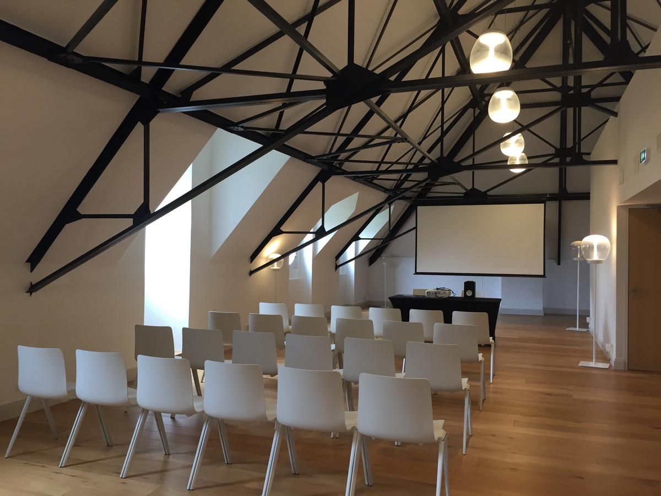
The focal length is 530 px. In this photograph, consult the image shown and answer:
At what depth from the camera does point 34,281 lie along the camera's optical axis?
17.9 ft

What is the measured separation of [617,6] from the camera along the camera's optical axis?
6.00 meters

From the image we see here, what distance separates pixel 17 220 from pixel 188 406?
2.54 metres

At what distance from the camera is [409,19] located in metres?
6.92

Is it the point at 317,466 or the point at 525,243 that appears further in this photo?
the point at 525,243

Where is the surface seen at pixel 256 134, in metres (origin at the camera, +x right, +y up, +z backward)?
(-0.90, 1.40, -6.55)

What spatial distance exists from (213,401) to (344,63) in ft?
15.2

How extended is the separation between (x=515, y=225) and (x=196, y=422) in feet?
30.1

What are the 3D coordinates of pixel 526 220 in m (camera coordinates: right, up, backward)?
(4.45, 0.63, -12.11)

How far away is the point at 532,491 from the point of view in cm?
369

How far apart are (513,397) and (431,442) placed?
10.7ft

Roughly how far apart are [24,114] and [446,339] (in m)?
4.57

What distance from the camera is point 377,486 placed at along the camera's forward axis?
12.3 ft

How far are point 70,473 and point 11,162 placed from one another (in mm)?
2485

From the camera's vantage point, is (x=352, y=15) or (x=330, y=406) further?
(x=352, y=15)

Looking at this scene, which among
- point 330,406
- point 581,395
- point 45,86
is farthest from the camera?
point 581,395

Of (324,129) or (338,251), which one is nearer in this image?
(324,129)

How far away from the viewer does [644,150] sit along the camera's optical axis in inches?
254

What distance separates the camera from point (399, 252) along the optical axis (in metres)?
16.2

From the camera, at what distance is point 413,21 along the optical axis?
7.04 m

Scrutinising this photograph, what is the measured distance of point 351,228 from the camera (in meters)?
13.1

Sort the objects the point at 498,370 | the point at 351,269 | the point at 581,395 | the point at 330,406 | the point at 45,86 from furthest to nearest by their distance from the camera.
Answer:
the point at 351,269 > the point at 498,370 > the point at 581,395 > the point at 45,86 > the point at 330,406

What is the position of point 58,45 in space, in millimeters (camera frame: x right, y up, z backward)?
(-1988, 1481, -3898)
